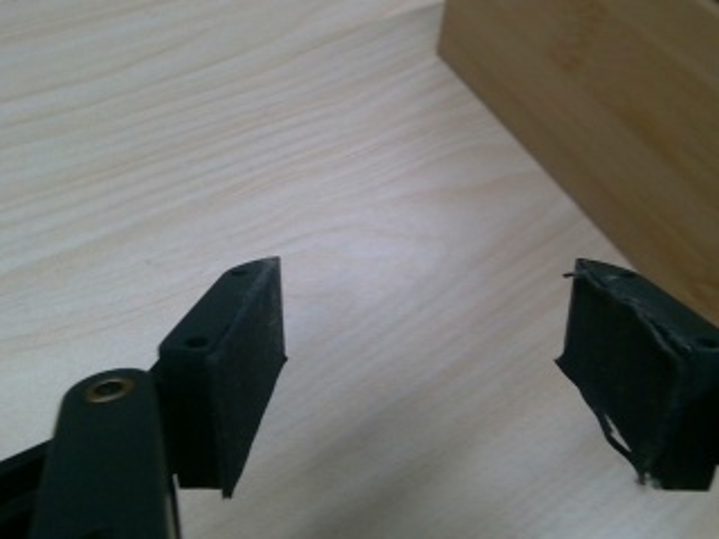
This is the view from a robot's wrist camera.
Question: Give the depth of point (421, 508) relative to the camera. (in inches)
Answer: 4.8 in

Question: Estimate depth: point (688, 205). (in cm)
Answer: 12.9 cm

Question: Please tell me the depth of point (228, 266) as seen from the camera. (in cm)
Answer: 15.5 cm

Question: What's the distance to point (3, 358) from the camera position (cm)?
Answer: 13.9 cm

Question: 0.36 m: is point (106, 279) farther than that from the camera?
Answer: no

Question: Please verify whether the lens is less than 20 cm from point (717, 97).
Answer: yes

